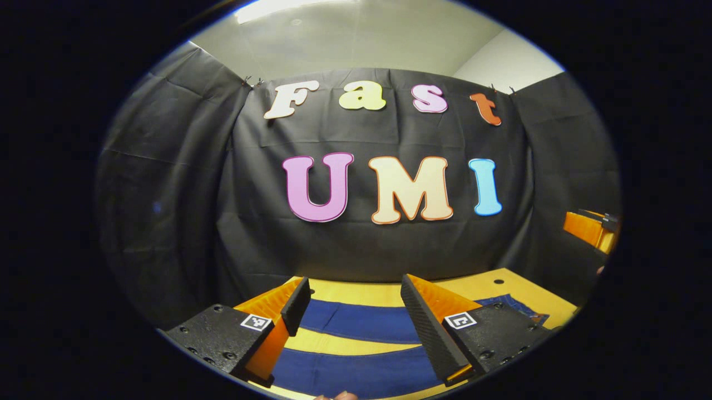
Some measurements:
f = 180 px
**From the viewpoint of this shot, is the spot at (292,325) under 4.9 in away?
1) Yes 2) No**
1

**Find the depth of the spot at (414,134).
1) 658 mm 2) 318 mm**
1

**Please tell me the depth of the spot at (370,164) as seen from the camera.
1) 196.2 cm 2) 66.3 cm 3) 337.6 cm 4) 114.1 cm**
2

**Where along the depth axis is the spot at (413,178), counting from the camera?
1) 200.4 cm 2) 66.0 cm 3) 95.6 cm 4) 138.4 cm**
2

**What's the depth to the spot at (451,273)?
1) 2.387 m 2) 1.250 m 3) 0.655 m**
3

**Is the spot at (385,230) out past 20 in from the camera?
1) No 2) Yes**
2

